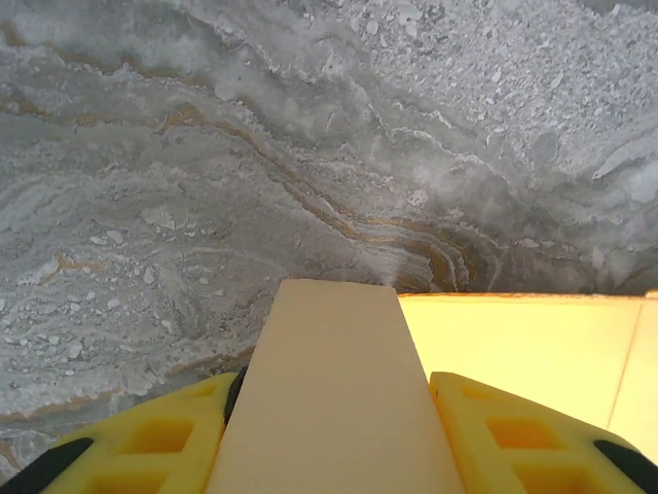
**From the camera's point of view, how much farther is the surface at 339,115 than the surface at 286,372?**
4.9 cm.

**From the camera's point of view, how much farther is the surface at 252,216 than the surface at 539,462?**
8.2 cm.

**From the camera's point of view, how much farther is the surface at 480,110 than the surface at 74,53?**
2.1 cm.

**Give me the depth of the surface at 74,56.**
11.8 cm.

